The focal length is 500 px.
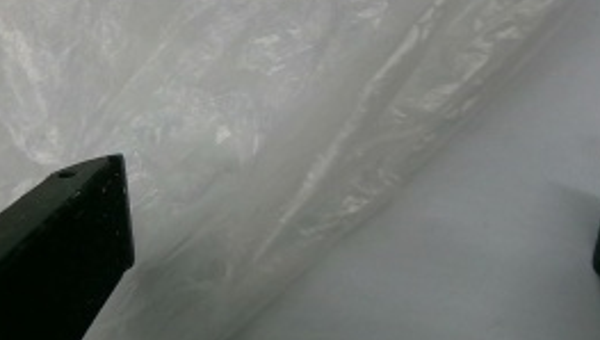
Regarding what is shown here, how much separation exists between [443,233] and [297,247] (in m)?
0.036

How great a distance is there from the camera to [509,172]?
0.119m

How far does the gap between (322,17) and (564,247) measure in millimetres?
83

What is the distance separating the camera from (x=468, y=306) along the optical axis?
0.379ft

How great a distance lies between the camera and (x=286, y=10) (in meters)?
0.135

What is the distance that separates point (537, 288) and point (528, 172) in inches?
1.06

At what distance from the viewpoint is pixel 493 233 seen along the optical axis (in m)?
0.117

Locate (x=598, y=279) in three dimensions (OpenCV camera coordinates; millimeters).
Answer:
(66, 24, 109)

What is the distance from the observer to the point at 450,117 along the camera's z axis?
12.4 cm

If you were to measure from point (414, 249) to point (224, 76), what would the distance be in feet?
0.216

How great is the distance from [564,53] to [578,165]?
0.029 metres

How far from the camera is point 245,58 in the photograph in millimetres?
133

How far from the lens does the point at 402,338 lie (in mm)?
117

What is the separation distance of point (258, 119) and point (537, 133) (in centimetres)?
6.9

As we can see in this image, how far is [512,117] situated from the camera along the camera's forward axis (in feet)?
0.398

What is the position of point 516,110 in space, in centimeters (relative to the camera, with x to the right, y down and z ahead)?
(5.4, -1.5, 12.1)

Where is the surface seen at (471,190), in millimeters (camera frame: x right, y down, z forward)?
(42, 5, 120)

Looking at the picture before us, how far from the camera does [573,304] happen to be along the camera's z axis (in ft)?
0.368
